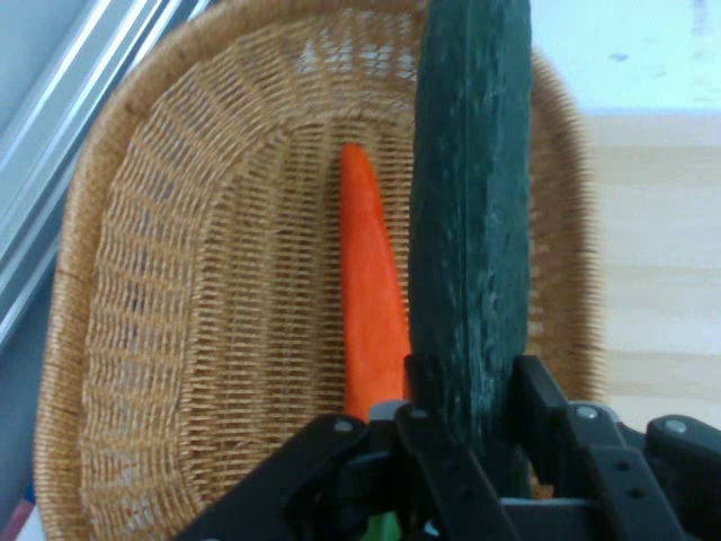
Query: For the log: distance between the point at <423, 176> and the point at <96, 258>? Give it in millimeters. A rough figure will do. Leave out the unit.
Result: 231
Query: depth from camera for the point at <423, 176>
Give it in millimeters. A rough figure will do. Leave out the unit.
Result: 179
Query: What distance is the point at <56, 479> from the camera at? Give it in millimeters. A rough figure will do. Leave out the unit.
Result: 314
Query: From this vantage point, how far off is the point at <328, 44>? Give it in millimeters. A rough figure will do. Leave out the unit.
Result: 383
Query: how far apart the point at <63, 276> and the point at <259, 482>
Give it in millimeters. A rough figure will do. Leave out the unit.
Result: 254
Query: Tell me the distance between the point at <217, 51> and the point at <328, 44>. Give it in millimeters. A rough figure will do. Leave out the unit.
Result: 61
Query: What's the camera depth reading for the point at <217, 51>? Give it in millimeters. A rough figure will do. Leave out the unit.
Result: 370
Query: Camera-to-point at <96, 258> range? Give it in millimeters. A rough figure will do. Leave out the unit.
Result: 352
